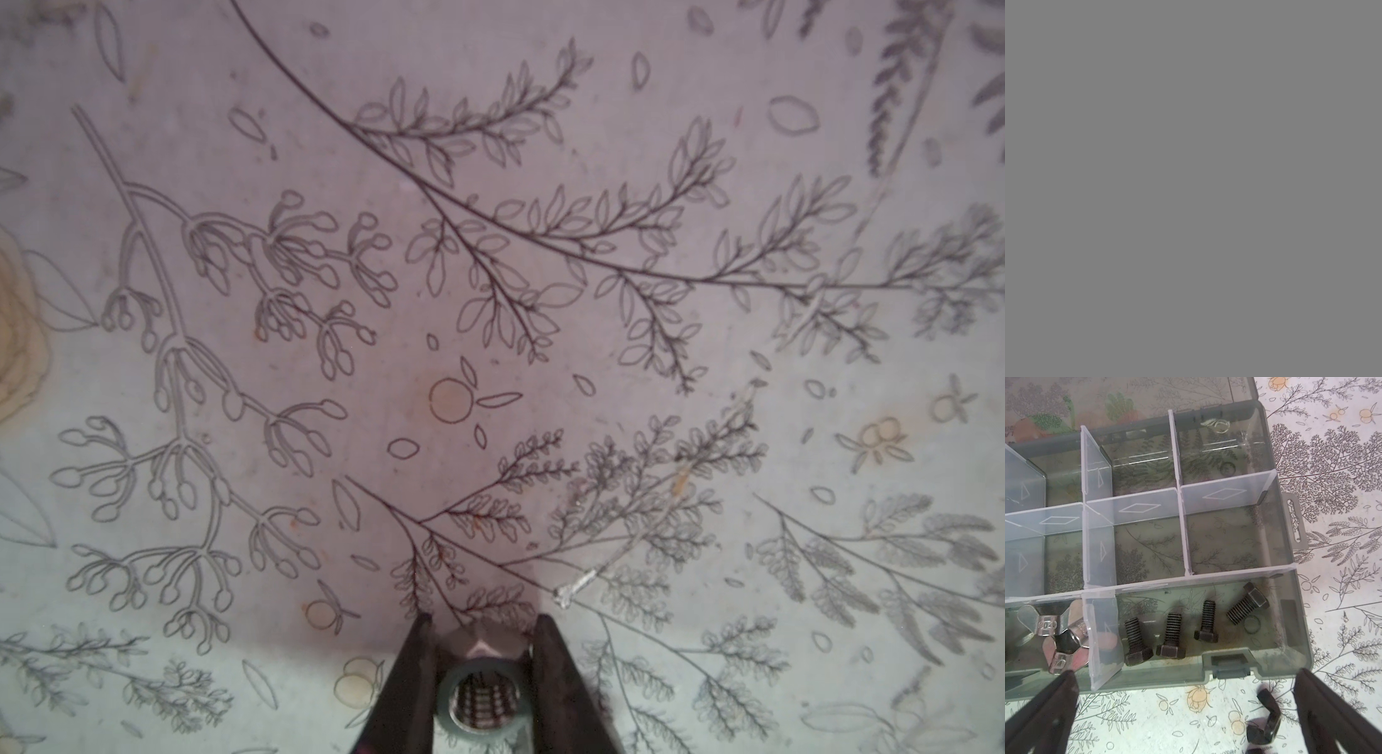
forward gap from the gripper tips along the gripper's axis to the grey organiser box at (1298,638): 5.3 cm
end effector lateral offset to the grey organiser box at (1298,638): right 8.0 cm
